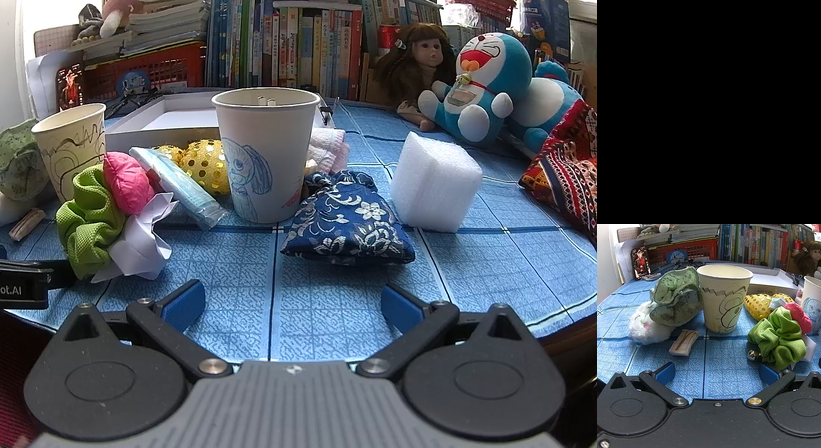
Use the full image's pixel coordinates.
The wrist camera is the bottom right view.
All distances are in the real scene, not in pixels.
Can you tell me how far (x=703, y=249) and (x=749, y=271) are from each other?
448 millimetres

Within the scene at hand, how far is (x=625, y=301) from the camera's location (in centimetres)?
31.1

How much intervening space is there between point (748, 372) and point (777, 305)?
110 millimetres

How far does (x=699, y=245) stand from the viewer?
470 mm

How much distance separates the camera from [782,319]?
0.409 ft

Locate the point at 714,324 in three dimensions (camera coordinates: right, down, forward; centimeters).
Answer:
(0.7, -1.7, 18.8)

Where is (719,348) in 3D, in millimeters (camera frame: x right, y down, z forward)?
(14, 17, 176)

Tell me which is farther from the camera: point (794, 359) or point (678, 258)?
point (678, 258)

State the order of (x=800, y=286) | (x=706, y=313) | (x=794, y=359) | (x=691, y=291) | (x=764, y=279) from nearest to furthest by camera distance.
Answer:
(x=794, y=359), (x=691, y=291), (x=706, y=313), (x=800, y=286), (x=764, y=279)

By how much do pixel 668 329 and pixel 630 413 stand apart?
0.14 meters

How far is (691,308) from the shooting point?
183 millimetres

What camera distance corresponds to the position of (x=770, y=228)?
0.42 metres

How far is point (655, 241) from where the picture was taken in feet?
1.50

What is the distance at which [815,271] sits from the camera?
1.286ft

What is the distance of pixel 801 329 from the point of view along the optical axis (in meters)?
0.13

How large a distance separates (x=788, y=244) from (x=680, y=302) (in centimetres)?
64.4

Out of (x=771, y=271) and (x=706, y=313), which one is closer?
(x=706, y=313)
